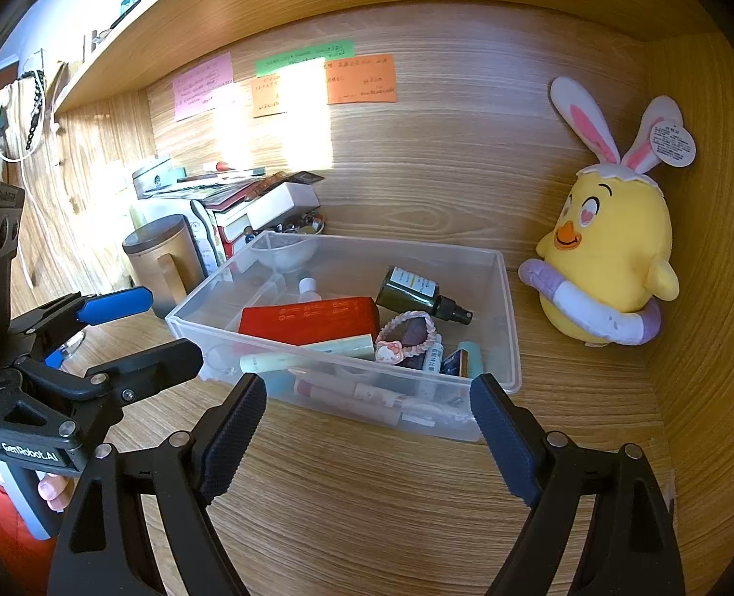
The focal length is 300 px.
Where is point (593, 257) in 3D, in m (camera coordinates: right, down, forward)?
(0.185, -0.033, 0.190)

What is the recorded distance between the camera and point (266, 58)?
11.38 inches

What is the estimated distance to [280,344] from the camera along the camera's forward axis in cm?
17.6

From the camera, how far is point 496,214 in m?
0.335

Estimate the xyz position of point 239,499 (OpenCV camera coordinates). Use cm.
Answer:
(-8.8, 13.9, 15.7)

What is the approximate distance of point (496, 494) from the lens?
0.151 meters

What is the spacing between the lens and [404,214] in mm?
376

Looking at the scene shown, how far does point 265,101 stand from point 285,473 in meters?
0.434

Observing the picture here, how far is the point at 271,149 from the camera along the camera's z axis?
376 mm

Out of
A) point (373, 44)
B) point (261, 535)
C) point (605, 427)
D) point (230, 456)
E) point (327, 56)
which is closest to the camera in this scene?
point (230, 456)

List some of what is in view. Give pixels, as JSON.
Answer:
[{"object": "clear bin", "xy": [509, 367]}]

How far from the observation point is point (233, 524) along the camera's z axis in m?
0.141

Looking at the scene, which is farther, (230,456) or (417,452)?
(417,452)

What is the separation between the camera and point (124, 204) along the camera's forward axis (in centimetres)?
28.5

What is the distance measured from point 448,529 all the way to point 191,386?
248 mm

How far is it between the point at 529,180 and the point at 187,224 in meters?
0.424

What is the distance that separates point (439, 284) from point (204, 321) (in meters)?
0.230

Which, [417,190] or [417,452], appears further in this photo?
[417,190]
